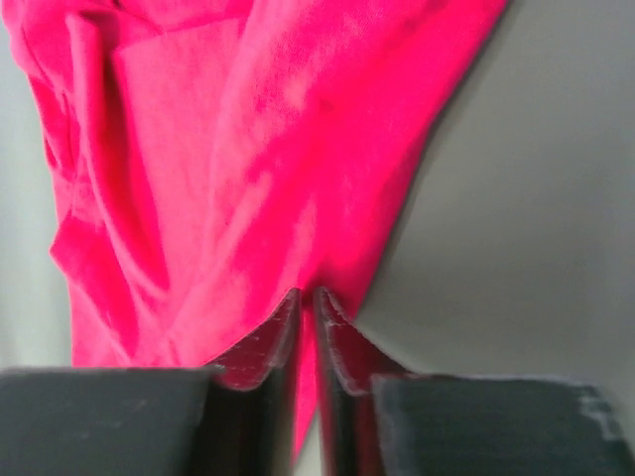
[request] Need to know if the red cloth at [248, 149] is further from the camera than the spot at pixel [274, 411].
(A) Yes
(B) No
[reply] (A)
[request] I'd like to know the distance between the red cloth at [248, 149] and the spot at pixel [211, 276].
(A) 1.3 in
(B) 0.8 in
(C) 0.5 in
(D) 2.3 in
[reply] (D)
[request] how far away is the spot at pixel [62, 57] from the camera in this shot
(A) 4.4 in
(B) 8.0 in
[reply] (B)
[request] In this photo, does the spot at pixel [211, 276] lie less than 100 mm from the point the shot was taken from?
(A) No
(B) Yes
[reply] (A)
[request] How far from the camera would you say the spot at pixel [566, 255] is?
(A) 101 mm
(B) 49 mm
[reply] (A)
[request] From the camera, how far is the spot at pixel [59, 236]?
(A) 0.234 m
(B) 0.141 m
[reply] (A)
